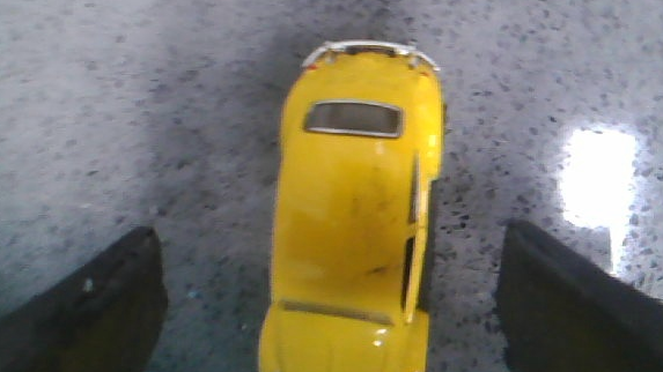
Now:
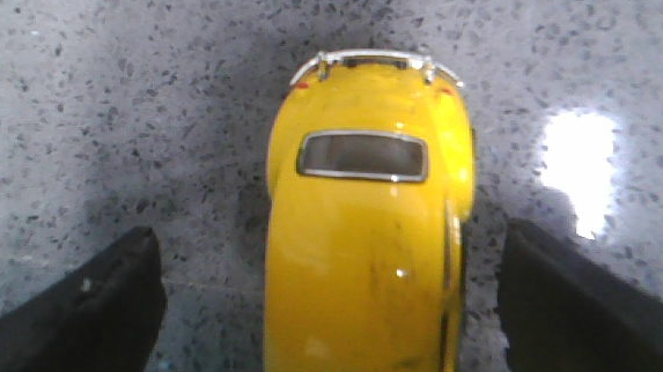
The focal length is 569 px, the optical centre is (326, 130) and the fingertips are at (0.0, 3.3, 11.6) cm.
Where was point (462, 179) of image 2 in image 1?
[431, 142]
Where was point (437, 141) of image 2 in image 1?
[413, 111]
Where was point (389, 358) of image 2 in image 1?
[365, 268]
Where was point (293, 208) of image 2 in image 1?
[298, 156]
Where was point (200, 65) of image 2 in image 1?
[233, 52]
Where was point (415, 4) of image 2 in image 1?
[407, 6]
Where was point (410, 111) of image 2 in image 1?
[394, 87]
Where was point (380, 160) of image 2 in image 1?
[367, 121]
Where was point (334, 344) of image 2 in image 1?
[324, 260]
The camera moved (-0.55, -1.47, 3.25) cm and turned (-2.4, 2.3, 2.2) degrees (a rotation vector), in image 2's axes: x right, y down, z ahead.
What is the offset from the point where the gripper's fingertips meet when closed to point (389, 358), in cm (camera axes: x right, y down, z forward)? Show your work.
Same point in image 1: (365, 268)
Lens distortion: small
Corrected for the turn = (365, 268) rotated by (2.4, -2.3, -2.2) degrees = (347, 242)
Disparity in y = 242 − 358 = -116 px
Pixels from centre = 242 − 130 = 112 px
Depth = (focal length × move down − pixels from centre × move ahead) / disparity = (569 × (-1.47) − 112 × 3.25) / (-116) = (-836.43 − 364) / (-116) = -1200.43 / (-116) = 10.3 cm
Right of the camera = (x − centre x) × depth / focal length = (389 − 326) × 10.3 / 569 = 1.1 cm
Down from the camera = (y − centre y) × depth / focal length = (358 − 130) × 10.3 / 569 = 4.1 cm
From the fingertips = (right, down, depth) − fingertips = (1.1, 4.1, 10.3) − (0.0, 3.3, 11.6) = (1.1, 0.8, -1.3) cm
Would closing now pinch that exact spot? yes
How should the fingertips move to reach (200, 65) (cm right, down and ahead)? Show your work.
Same point in image 1: (233, 52)
Lens distortion: small
Corrected for the turn = (233, 52) rotated by (2.4, -2.3, -2.2) degrees = (205, 31)
Disparity in y = 31 − 65 = -34 px
Pixels from centre = 31 − 130 = -99 px
Depth = (focal length × move down − pixels from centre × move ahead) / disparity = (569 × (-1.47) − (-99) × 3.25) / (-34) = (-836.43 − (-321.75)) / (-34) = -514.68 / (-34) = 15.1 cm
Right of the camera = (x − centre x) × depth / focal length = (200 − 326) × 15.1 / 569 = -3.3 cm
Down from the camera = (y − centre y) × depth / focal length = (65 − 130) × 15.1 / 569 = -1.7 cm
From the fingertips = (right, down, depth) − fingertips = (-3.3, -1.7, 15.1) − (0.0, 3.3, 11.6) = (-3.3, -5.0, 3.5) cm
Would closing now pinch that exact spot? no
